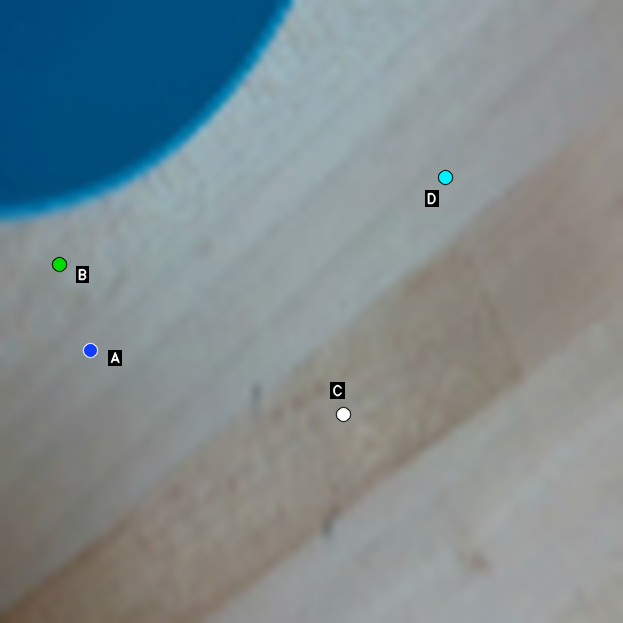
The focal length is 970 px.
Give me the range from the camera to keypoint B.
It's about 19.8 cm away.
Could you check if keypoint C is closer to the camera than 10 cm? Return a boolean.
false
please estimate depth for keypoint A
Around 20.7 cm.
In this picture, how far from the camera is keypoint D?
The depth is 19.4 cm.
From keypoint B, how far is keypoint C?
About 6.6 cm apart.
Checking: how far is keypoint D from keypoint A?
About 7.9 cm.
